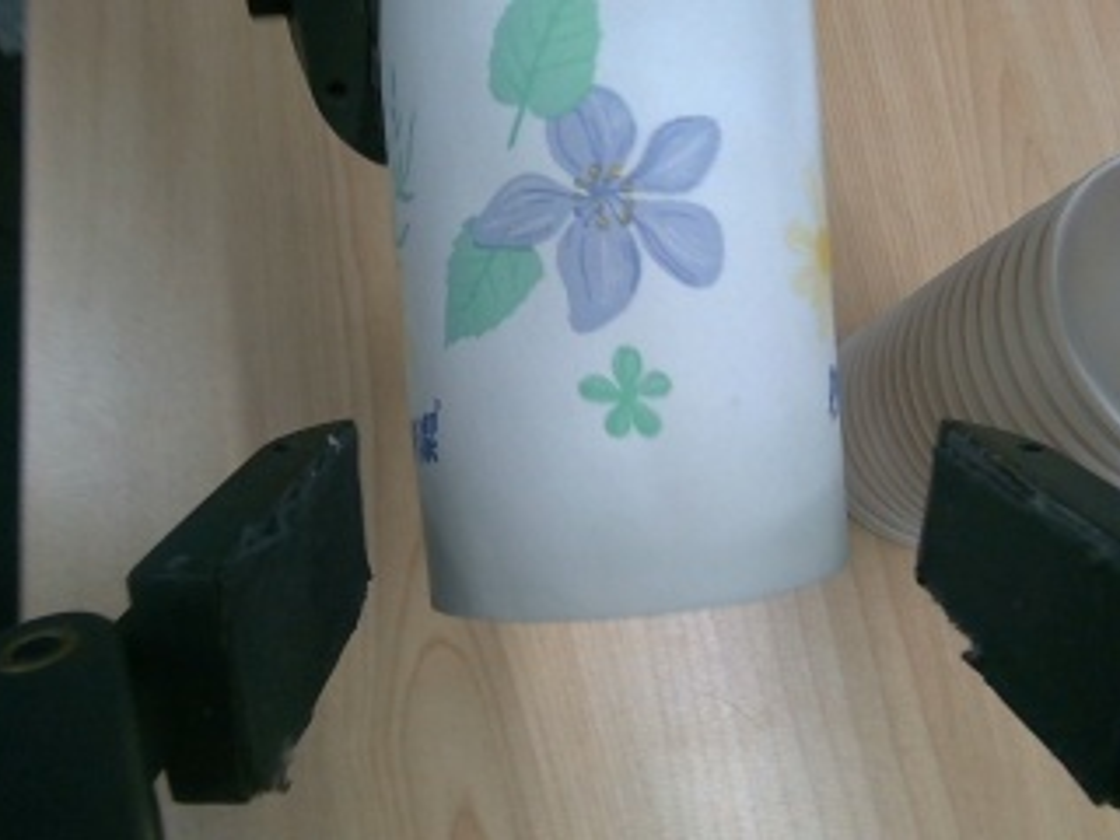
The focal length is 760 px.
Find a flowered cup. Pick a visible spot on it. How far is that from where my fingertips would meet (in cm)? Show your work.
Where the fingertips would meet: at (636, 463), depth ≈ 11.2 cm
Flowered cup: at (607, 148), depth ≈ 7.8 cm
Forward = object depth − fingertip depth = 7.8 − 11.2 = -3.4 cm
Right of the fingertips ≈ -0.6 cm
Down from the fingertips ≈ -3.4 cm
Total distance = √(forward² + right² + down²) = √((-3.4)² + (-0.6)² + (-3.4)²) = 4.8 cm
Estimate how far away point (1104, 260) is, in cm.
13.3
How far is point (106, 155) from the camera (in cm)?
22.3
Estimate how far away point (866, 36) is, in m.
0.281
